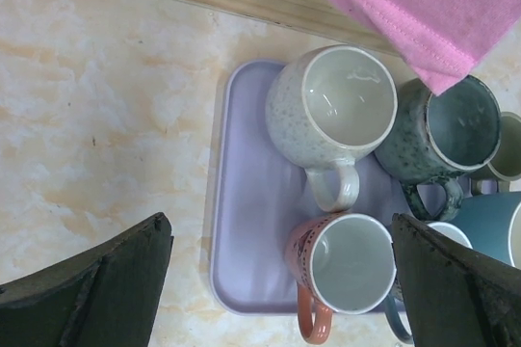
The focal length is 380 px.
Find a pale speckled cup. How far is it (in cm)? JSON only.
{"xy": [330, 101], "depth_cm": 33.7}
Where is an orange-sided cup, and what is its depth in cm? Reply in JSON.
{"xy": [339, 256], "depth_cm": 32.3}
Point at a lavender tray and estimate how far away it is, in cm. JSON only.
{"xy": [265, 198], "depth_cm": 33.4}
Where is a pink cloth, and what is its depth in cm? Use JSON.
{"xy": [442, 0], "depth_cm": 14.1}
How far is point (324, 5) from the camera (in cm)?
31.5
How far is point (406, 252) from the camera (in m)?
0.13
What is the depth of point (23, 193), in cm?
27.9
